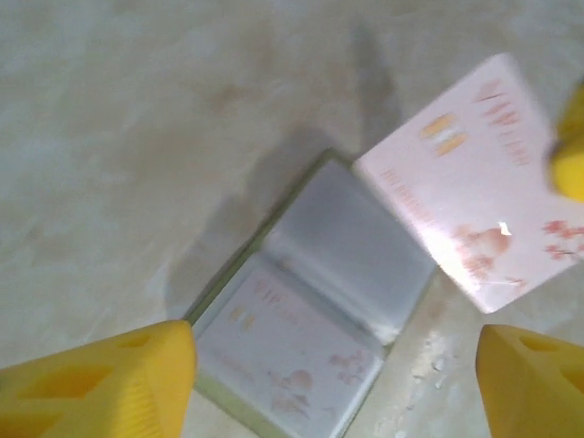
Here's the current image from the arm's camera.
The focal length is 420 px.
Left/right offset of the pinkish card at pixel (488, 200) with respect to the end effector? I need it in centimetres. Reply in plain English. The left/right displacement of the pinkish card at pixel (488, 200) relative to the tool tip is 5.1cm right.
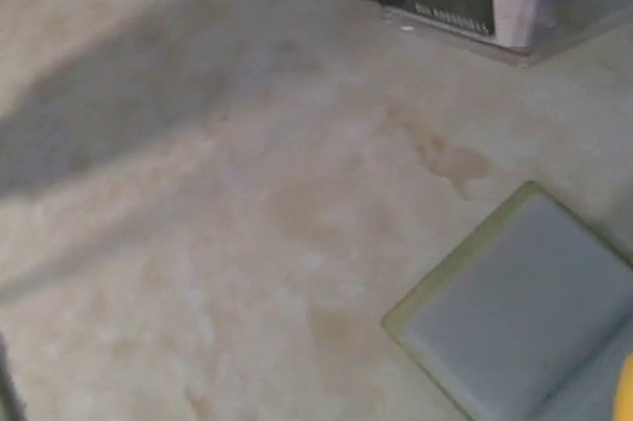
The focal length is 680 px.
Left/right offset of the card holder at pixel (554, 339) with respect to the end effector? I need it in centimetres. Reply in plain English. The left/right displacement of the card holder at pixel (554, 339) relative to the tool tip is 12.3cm right.
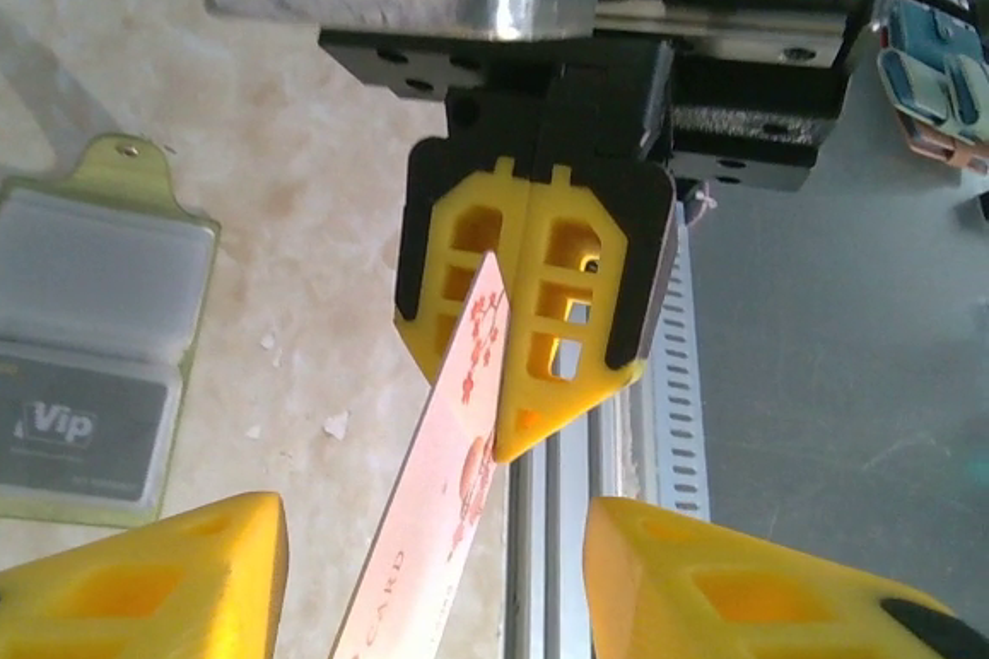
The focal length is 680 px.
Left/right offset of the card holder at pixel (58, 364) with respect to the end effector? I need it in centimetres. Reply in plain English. The left/right displacement of the card holder at pixel (58, 364) relative to the tool tip is 17.2cm left.
